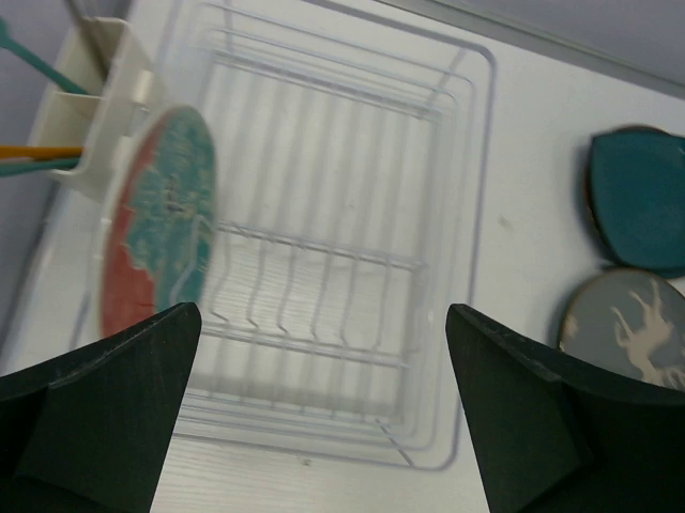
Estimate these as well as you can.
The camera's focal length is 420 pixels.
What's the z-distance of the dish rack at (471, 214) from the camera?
50.4 cm

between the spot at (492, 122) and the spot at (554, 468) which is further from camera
the spot at (492, 122)

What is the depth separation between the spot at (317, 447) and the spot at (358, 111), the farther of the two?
8.0 cm

